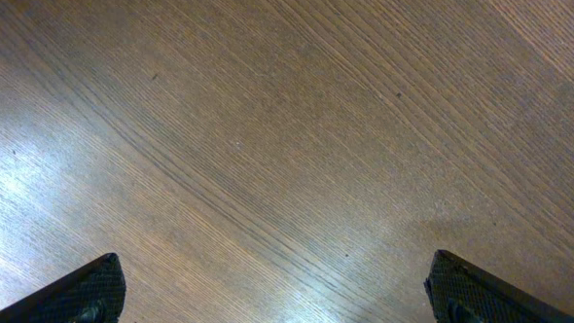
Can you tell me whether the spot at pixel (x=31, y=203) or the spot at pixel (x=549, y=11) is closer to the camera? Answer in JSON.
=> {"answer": "spot at pixel (x=549, y=11)"}
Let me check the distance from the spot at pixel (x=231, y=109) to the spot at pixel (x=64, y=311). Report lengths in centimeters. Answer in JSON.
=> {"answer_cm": 20.6}
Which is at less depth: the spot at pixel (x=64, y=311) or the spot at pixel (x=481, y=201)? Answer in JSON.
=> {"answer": "spot at pixel (x=64, y=311)"}
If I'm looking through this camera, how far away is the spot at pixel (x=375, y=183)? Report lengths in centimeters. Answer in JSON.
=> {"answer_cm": 27.1}
